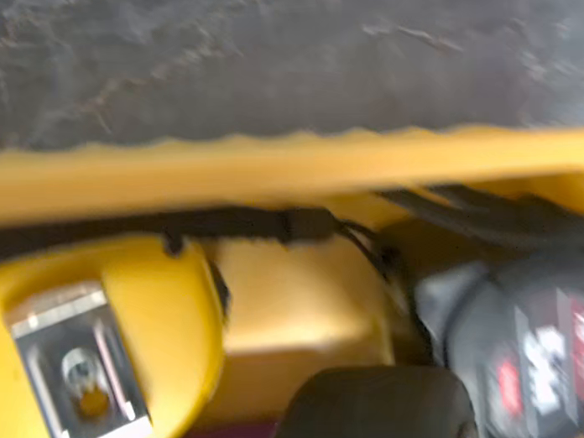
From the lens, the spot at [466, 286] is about 13 cm away.
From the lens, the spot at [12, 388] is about 12 cm away.
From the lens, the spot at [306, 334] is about 16 cm away.
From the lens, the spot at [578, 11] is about 16 cm away.
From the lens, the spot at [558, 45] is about 16 cm away.
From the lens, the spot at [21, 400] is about 12 cm away.
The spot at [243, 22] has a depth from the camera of 13 cm.
